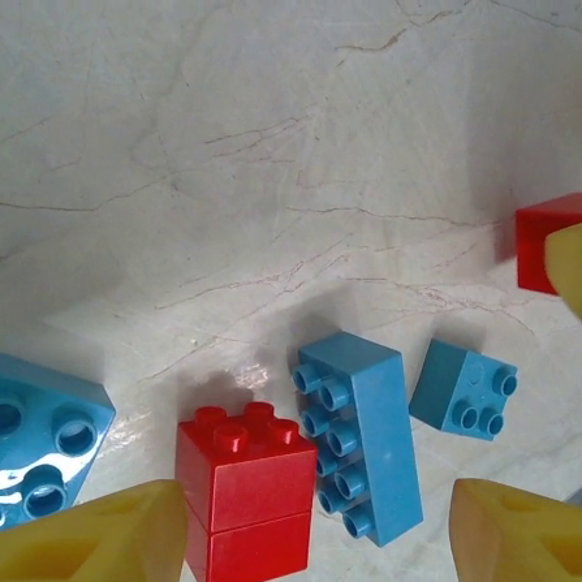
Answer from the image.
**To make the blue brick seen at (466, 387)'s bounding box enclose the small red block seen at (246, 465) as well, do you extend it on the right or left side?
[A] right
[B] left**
[B] left

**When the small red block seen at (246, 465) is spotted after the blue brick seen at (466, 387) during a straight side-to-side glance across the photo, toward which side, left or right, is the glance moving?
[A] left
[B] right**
[A] left

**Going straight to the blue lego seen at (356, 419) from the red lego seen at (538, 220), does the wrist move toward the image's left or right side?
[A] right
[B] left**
[B] left

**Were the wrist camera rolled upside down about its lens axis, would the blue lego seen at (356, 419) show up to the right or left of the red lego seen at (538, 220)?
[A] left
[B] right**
[B] right

